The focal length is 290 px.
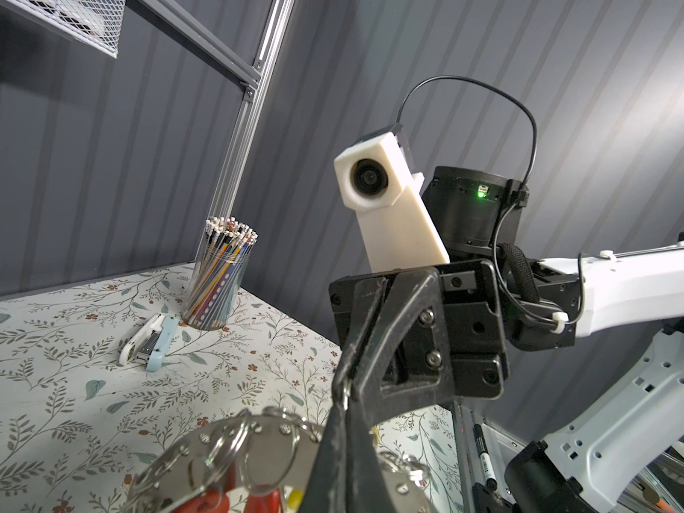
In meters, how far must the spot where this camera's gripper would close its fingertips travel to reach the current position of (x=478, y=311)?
0.10

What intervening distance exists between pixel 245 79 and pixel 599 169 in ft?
2.46

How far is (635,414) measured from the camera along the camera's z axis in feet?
1.02

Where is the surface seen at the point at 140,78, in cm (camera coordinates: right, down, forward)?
(-33.2, -27.5, 47.9)

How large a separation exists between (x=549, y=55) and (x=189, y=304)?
0.80 meters

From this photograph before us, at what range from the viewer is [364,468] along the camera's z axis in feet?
0.22

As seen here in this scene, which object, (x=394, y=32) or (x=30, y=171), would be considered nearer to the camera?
(x=30, y=171)

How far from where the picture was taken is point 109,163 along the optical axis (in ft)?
1.61

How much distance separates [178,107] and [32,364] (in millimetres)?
448

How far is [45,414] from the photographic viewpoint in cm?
30.9

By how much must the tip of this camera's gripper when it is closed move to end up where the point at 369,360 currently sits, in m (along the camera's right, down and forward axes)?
(0.011, -0.012, 0.023)

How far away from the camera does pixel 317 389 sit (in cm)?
51.8

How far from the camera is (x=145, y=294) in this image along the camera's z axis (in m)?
0.55

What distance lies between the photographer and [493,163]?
1.936 feet

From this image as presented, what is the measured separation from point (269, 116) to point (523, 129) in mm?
568

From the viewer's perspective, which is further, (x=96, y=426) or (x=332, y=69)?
(x=332, y=69)

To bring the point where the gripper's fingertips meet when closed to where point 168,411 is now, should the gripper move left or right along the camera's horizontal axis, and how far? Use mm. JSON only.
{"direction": "left", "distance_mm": 220}

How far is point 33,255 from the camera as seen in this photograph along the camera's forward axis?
0.45 meters

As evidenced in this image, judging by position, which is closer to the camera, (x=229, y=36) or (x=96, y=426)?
(x=96, y=426)

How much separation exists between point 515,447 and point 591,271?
52.7cm

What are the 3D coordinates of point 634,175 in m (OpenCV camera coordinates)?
(0.543, -0.140, 0.529)

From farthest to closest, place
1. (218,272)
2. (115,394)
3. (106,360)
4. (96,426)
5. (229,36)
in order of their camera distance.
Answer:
1. (229,36)
2. (218,272)
3. (106,360)
4. (115,394)
5. (96,426)

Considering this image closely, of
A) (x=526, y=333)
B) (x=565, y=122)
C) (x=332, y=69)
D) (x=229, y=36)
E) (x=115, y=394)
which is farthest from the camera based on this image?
(x=332, y=69)

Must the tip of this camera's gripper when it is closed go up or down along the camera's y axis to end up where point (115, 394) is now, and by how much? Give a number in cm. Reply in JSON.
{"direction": "down", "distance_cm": 10.8}

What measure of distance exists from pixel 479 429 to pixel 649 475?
1.752 feet

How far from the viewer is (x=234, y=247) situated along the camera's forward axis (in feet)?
1.63

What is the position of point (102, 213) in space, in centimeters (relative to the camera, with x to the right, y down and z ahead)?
(-42.7, -7.2, 51.8)
